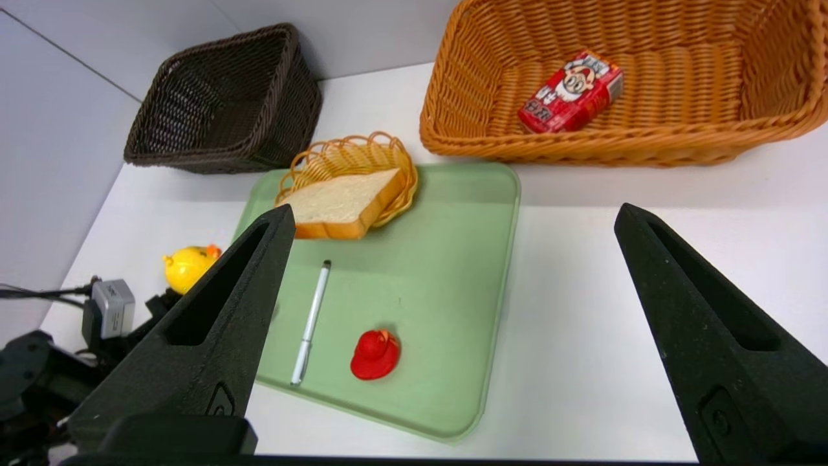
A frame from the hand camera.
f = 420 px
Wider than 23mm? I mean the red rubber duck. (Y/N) Y
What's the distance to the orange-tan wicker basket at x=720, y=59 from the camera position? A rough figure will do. Looks like 369mm.
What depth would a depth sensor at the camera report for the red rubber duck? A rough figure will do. I'd say 382mm.
